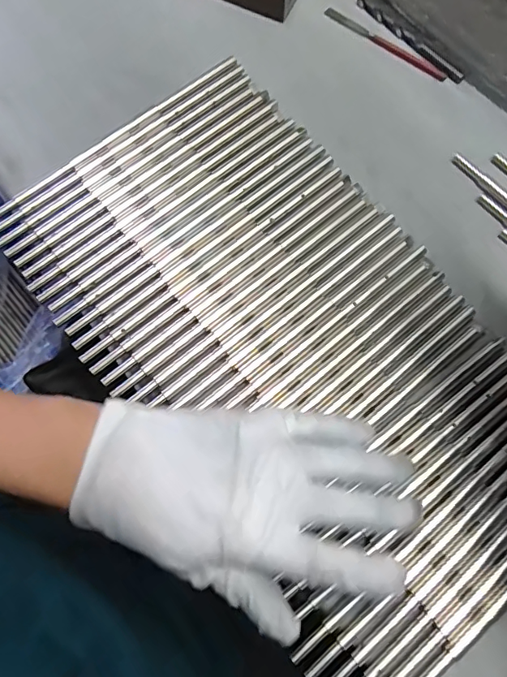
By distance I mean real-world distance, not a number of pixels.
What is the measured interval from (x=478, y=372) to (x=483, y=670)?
160 mm

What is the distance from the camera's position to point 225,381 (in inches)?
11.72

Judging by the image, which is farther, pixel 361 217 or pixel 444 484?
pixel 361 217

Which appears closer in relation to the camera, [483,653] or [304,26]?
[483,653]

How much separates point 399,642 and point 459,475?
95mm

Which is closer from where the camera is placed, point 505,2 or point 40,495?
point 40,495

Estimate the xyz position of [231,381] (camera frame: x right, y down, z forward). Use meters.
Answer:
(-0.013, 0.026, 0.297)

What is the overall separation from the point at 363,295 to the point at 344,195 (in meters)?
0.074

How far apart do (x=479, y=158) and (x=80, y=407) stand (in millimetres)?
310

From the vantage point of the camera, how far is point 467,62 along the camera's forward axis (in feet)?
1.203

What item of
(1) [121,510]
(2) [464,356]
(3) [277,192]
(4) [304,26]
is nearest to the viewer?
(1) [121,510]

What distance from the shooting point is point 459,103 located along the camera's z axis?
362mm

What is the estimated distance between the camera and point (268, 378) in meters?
0.298

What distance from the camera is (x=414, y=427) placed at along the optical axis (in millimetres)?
291

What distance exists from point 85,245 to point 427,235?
226 millimetres

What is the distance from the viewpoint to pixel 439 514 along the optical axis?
27.8 cm

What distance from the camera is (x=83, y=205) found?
32.8cm

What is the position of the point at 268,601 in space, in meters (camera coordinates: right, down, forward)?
(0.007, 0.122, 0.228)

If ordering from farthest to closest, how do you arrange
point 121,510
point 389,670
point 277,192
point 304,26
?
point 304,26 > point 277,192 > point 389,670 > point 121,510

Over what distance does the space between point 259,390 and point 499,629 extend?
18.2 centimetres

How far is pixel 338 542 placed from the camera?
235 mm

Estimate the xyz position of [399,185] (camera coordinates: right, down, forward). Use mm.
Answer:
(101, -106, 341)

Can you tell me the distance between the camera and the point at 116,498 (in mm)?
221
